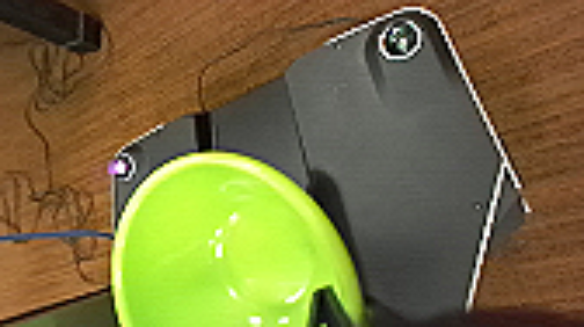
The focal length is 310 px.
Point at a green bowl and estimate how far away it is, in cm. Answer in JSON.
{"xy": [231, 245], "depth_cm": 17.1}
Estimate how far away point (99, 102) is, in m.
1.018
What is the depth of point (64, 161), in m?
1.068
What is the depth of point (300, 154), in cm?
49.8
